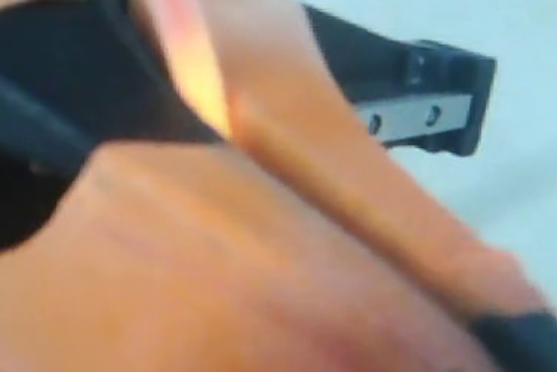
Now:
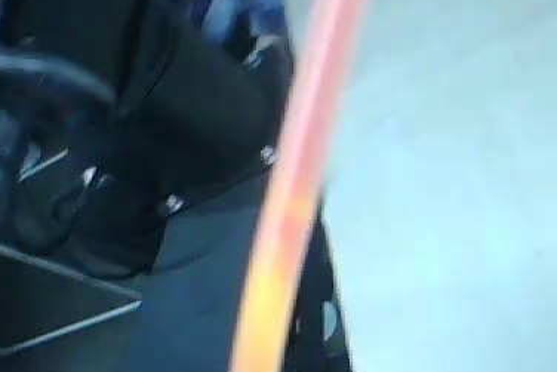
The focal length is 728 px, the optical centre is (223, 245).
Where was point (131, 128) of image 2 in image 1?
out of view
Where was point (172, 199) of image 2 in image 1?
out of view
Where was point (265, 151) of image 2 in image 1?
out of view
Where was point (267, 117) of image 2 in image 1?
out of view
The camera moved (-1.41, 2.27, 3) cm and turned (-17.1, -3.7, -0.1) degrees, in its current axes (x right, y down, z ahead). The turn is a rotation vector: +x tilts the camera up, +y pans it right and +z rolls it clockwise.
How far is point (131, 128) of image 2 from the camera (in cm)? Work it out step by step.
Match in image 1: out of view, so can't triangulate
Depth ~ 38.5 cm
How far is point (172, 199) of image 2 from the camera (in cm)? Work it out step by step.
Match in image 1: out of view, so can't triangulate
Depth ~ 45.5 cm
